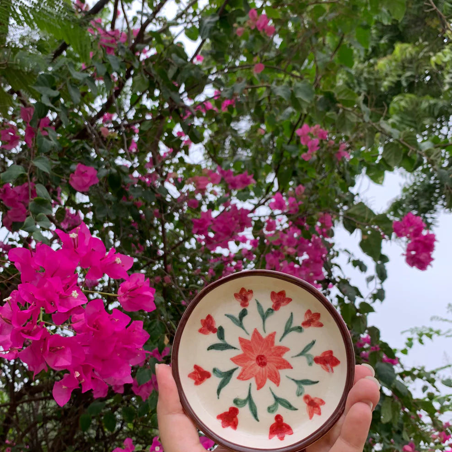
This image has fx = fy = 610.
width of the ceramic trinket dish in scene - 4 inches
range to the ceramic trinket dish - 13 inches
